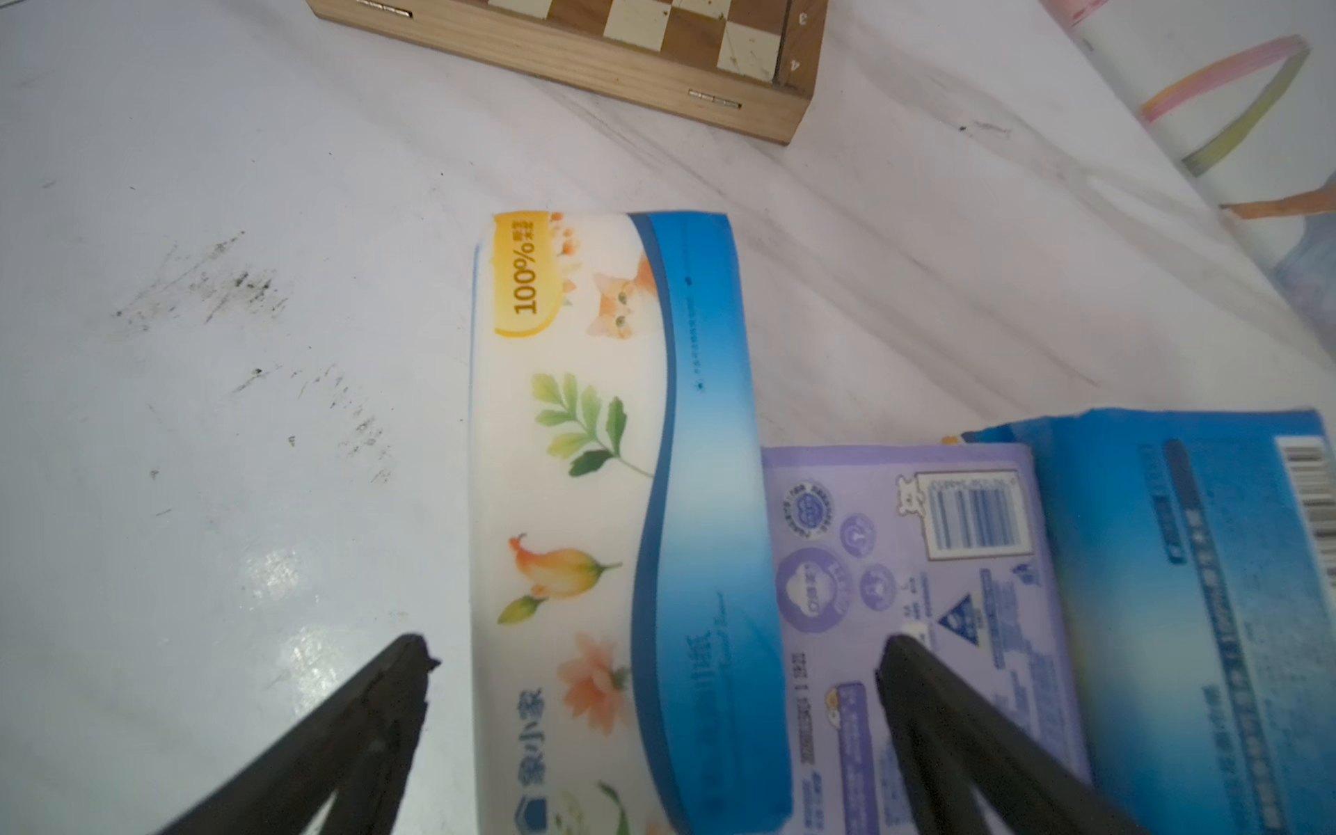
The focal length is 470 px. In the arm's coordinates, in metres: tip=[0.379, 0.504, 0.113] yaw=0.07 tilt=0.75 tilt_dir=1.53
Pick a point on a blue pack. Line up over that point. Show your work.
Blue pack: pixel (1172, 579)
Going straight down, the gripper lands at: (655, 666)
Error right in the picture ≈ 0.150 m
Error up in the picture ≈ 0.016 m
Picture right, in the arm's axes = (cos(yaw), sin(yaw)) = (cos(0.07), sin(0.07)) = (0.998, 0.070)
Picture up, in the arm's axes = (-sin(yaw), cos(yaw)) = (-0.070, 0.998)
Move = error right × picture right + error up × picture up = 0.150 × (0.998, 0.070) + 0.016 × (-0.070, 0.998) = (0.149, 0.026) m
Goal = tip + move = (0.379, 0.504) + (0.149, 0.026) = (0.528, 0.530) m
Distance to move = √(0.149² + 0.026²) = 0.151 m
Lined up already (within 0.02 m)? 0.151 ≥ 0.02, so no
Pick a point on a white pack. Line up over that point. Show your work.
White pack: pixel (579, 470)
Going straight down, the gripper lands at: (655, 666)
Error right in the picture ≈ -0.017 m
Error up in the picture ≈ 0.037 m
Picture right, in the arm's axes = (cos(yaw), sin(yaw)) = (cos(0.07), sin(0.07)) = (0.998, 0.070)
Picture up, in the arm's axes = (-sin(yaw), cos(yaw)) = (-0.070, 0.998)
Move = error right × picture right + error up × picture up = -0.017 × (0.998, 0.070) + 0.037 × (-0.070, 0.998) = (-0.020, 0.036) m
Goal = tip + move = (0.379, 0.504) + (-0.020, 0.036) = (0.359, 0.540) m
Distance to move = √((-0.020)² + 0.036²) = 0.041 m
Lined up already (within 0.02 m)? 0.041 ≥ 0.02, so no
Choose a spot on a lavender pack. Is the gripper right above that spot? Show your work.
Lavender pack: pixel (904, 579)
Going straight down, the gripper lands at: (655, 666)
Error right in the picture ≈ 0.076 m
Error up in the picture ≈ 0.015 m
Picture right, in the arm's axes = (cos(yaw), sin(yaw)) = (cos(0.07), sin(0.07)) = (0.998, 0.070)
Picture up, in the arm's axes = (-sin(yaw), cos(yaw)) = (-0.070, 0.998)
Move = error right × picture right + error up × picture up = 0.076 × (0.998, 0.070) + 0.015 × (-0.070, 0.998) = (0.075, 0.020) m
Goal = tip + move = (0.379, 0.504) + (0.075, 0.020) = (0.454, 0.524) m
Distance to move = √(0.075² + 0.020²) = 0.078 m
Lined up (within 0.02 m)? 0.078 ≥ 0.02, so no
